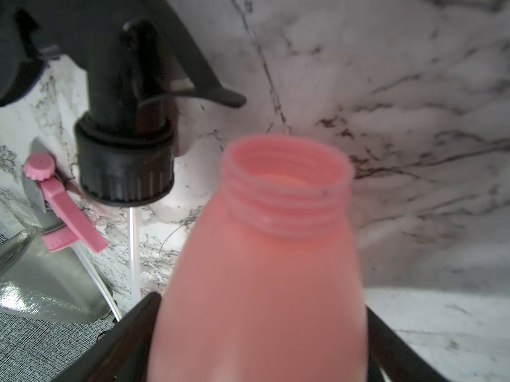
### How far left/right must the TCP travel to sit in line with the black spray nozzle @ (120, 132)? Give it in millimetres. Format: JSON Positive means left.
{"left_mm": 41}

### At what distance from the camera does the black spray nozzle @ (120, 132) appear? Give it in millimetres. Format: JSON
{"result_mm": 65}

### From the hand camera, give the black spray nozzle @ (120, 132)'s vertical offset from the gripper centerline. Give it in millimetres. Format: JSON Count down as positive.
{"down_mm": -72}

